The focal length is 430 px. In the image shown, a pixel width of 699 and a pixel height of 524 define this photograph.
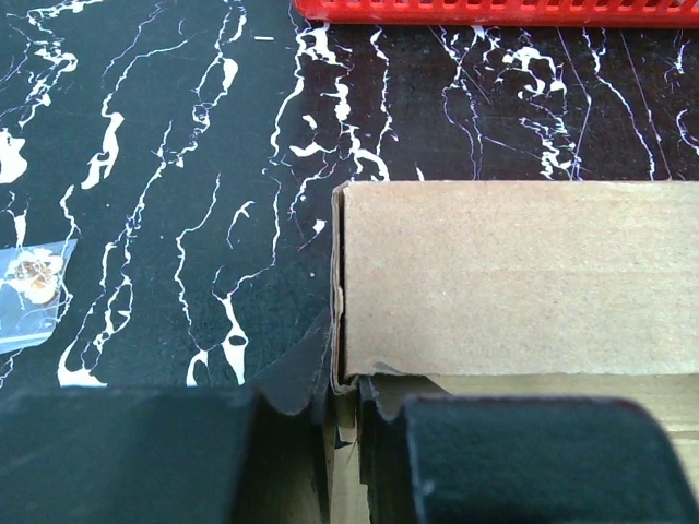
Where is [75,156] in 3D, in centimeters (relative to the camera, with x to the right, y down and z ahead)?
(-14.7, -5.8, 22.4)

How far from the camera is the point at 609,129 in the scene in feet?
0.766

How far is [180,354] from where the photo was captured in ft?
0.584

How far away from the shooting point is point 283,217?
0.207m

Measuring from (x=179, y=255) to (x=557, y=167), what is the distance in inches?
7.69

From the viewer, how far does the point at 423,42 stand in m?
0.265

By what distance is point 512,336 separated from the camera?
3.48 inches

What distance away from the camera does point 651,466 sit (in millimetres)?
30

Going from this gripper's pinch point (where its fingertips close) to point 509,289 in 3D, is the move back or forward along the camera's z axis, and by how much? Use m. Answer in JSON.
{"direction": "back", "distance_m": 0.056}

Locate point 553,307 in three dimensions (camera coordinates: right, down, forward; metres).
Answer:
(0.043, 0.009, 0.091)

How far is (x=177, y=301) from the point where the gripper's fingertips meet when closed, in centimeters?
8.5

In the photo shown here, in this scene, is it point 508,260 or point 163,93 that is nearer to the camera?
point 508,260

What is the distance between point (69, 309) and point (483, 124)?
225 millimetres

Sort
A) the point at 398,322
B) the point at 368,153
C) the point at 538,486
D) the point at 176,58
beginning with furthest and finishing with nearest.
1. the point at 176,58
2. the point at 368,153
3. the point at 398,322
4. the point at 538,486

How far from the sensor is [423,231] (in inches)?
3.92

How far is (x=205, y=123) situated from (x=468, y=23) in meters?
0.174

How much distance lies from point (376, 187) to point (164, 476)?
84 mm

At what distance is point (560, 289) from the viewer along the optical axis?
9.3 cm

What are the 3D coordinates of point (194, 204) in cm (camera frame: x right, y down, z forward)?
(-7.8, -3.0, 21.1)

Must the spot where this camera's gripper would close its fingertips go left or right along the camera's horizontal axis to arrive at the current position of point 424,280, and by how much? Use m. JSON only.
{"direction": "right", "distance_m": 0.018}

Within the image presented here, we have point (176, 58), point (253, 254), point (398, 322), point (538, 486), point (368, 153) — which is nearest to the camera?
point (538, 486)

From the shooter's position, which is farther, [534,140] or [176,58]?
[176,58]

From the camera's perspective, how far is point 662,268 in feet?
0.311

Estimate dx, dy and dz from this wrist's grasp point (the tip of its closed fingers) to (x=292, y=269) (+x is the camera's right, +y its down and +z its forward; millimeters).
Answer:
(-25, -18, 46)

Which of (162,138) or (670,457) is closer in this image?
(670,457)

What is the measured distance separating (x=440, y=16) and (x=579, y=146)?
115mm

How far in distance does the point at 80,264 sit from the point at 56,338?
3.6cm
